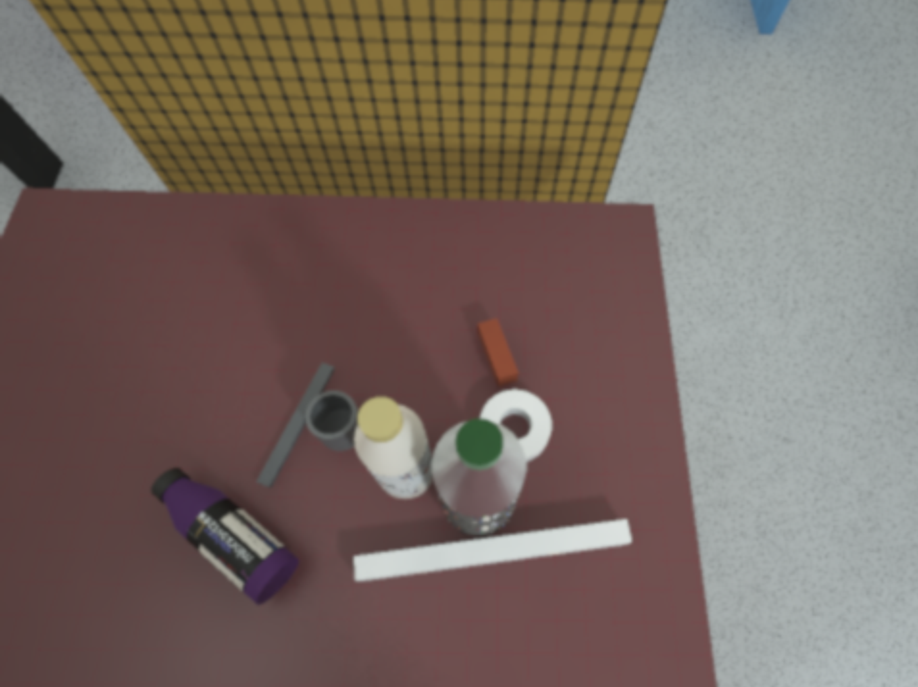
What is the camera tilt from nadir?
25°
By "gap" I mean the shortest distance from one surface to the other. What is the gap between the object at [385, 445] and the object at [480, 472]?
14 millimeters
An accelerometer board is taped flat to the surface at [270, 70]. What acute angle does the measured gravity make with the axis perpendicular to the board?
90°
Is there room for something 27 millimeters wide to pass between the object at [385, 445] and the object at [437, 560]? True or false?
True
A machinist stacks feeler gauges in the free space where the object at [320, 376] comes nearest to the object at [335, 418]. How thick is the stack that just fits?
13 millimeters
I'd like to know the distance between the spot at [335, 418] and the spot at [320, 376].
50 millimeters
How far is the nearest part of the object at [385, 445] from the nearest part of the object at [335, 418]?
28 millimeters
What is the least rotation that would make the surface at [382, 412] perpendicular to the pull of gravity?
0°
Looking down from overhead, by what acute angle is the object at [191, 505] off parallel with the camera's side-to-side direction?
38°
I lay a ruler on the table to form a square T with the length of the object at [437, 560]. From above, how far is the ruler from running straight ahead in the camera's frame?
6°
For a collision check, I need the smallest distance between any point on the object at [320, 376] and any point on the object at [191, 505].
27 millimeters
